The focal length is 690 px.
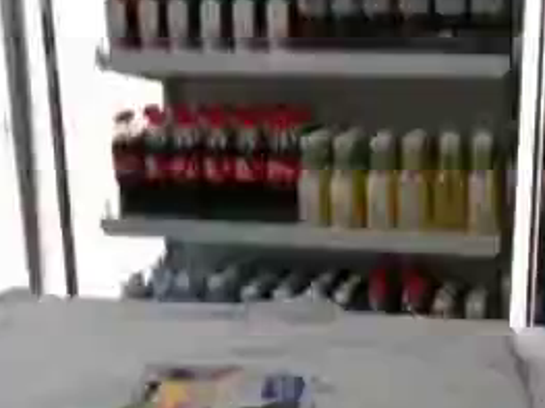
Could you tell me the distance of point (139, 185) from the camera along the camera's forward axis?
4.869ft

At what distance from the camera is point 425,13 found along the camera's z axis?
1.32 meters

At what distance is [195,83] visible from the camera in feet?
5.12

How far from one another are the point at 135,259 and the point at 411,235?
713 millimetres

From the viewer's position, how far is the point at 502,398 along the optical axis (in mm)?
455

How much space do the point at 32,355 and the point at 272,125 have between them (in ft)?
3.13

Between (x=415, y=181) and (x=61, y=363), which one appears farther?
(x=415, y=181)

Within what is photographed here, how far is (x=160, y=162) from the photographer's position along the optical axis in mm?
1466

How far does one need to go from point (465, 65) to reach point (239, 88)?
0.50 metres

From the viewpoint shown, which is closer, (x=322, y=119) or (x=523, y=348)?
(x=523, y=348)

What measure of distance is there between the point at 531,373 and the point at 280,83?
1.09 meters

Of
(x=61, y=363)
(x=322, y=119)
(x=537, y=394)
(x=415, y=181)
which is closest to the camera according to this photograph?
(x=537, y=394)

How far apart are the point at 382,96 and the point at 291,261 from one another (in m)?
0.41

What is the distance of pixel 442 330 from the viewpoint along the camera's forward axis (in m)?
0.58

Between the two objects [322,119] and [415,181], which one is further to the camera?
[322,119]

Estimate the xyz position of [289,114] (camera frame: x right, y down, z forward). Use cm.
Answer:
(4.1, -18.4, 148.5)

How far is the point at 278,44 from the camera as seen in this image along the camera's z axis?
1.41 m

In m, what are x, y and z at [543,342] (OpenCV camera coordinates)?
(0.230, 0.117, 0.548)

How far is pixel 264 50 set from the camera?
1422mm

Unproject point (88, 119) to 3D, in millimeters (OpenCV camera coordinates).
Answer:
(-421, -195, 1770)

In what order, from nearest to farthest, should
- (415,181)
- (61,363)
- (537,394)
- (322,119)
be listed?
(537,394) < (61,363) < (415,181) < (322,119)

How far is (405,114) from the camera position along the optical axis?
4.708 feet

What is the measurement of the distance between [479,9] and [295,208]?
52.6 centimetres
